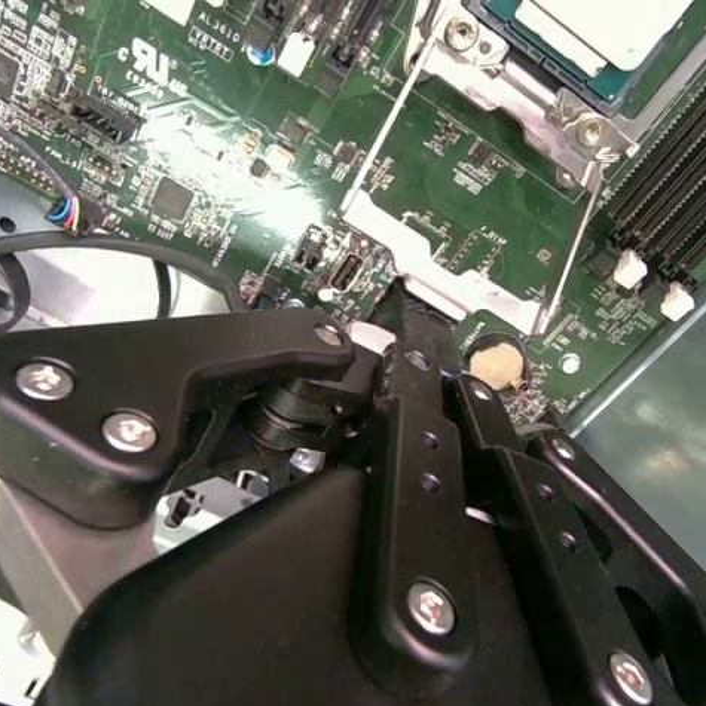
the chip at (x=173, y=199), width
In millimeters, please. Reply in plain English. The real-world width of the chip at (x=173, y=199) is close to 11 mm.
